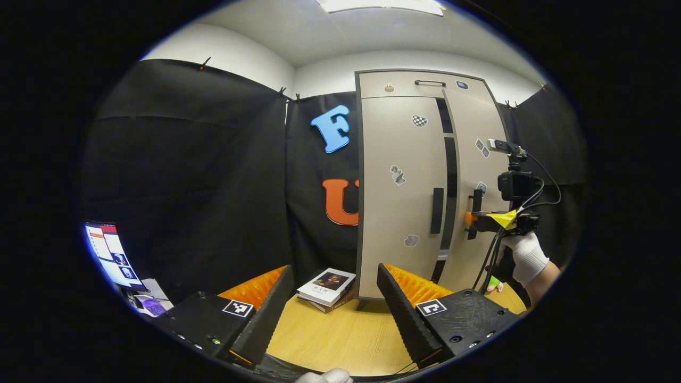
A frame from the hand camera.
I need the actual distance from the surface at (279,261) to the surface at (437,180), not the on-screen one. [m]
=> ~0.988 m.
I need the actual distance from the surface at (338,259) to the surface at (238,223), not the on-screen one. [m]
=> ~0.662 m.
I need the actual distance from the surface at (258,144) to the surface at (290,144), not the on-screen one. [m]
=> ~0.244 m.
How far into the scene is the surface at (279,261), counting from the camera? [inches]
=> ~37.2 in.
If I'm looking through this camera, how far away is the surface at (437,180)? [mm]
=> ~430 mm.
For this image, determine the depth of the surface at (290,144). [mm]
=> ~1029 mm.
